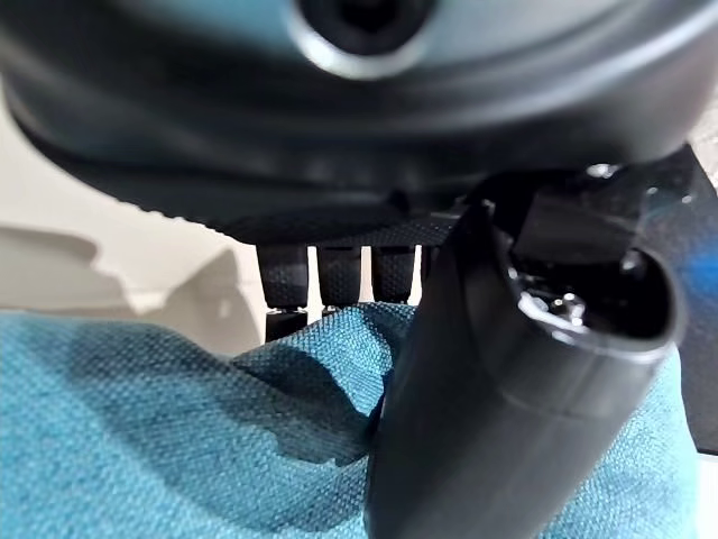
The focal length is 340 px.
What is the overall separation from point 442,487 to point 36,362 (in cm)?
9.1

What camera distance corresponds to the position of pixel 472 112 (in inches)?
2.07

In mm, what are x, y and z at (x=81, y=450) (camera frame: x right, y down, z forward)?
(-60, 34, 69)

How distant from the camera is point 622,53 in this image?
0.151 feet

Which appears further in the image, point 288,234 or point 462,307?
point 288,234

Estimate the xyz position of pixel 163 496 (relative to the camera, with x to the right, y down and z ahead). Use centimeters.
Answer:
(-4.5, 4.5, 7.2)

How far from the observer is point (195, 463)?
0.076 meters

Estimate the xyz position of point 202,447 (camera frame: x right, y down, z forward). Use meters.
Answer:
(-0.039, 0.038, 0.078)

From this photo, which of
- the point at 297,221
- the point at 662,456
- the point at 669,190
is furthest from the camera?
the point at 662,456

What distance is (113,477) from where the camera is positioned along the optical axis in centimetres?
7.0

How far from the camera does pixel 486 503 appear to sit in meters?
0.070

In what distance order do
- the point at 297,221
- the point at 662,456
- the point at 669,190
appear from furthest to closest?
1. the point at 662,456
2. the point at 297,221
3. the point at 669,190

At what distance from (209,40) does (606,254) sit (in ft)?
0.236

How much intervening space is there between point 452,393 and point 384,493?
3.6 centimetres

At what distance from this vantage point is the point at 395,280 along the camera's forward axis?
0.127 metres

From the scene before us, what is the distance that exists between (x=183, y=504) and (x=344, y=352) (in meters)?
0.049

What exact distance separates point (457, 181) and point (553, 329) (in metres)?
0.030

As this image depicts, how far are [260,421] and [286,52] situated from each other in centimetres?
7.6

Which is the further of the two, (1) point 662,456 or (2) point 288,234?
(1) point 662,456

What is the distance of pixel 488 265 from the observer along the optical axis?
2.37 inches

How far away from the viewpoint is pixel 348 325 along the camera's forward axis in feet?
0.352

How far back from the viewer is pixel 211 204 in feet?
0.214

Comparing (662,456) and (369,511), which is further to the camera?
(662,456)
